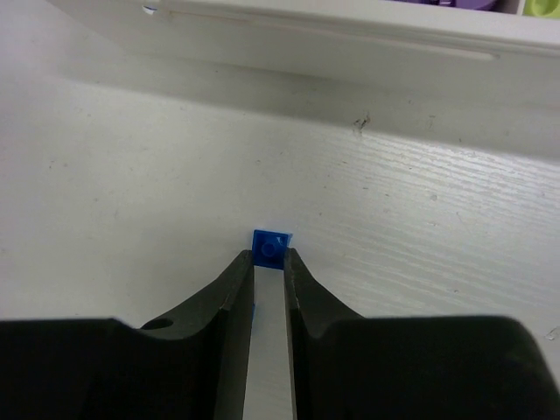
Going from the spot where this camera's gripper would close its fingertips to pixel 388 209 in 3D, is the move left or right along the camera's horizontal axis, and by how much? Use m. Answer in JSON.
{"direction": "right", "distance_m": 0.052}

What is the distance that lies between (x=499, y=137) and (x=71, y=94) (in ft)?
0.67

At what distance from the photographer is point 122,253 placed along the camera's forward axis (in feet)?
0.56

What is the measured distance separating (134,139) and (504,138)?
0.17 meters

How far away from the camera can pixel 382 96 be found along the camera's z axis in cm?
15.3

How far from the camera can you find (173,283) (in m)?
0.17

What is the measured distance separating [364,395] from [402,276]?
5.12 inches

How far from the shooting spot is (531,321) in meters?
0.14

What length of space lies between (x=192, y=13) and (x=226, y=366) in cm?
10.3

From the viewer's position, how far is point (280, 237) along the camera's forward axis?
0.15 m

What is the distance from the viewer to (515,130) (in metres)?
0.14

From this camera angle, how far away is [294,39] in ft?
0.38

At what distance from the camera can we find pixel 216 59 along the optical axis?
0.16 meters

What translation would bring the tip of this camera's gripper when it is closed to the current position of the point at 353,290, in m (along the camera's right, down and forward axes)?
(0.037, 0.016, 0.005)

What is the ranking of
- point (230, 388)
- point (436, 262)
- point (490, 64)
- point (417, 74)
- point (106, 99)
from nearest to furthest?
1. point (230, 388)
2. point (490, 64)
3. point (417, 74)
4. point (436, 262)
5. point (106, 99)

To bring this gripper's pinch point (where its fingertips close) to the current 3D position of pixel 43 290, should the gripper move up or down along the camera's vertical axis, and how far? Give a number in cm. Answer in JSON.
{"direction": "down", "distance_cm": 2.1}

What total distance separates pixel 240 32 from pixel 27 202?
0.14 metres

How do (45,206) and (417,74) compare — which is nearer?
(417,74)

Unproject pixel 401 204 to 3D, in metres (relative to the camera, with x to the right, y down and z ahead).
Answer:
(0.052, -0.004, 0.151)

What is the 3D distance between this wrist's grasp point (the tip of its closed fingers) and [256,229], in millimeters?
17

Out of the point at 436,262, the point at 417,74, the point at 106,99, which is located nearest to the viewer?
the point at 417,74

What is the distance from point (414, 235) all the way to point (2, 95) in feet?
0.73

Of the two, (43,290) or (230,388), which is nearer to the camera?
(230,388)

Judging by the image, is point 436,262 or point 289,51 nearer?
point 289,51

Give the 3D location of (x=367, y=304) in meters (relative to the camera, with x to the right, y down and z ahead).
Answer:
(0.038, 0.040, 0.153)

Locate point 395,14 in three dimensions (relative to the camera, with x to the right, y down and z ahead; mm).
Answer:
(30, -52, 90)

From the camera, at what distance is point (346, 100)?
0.509 feet
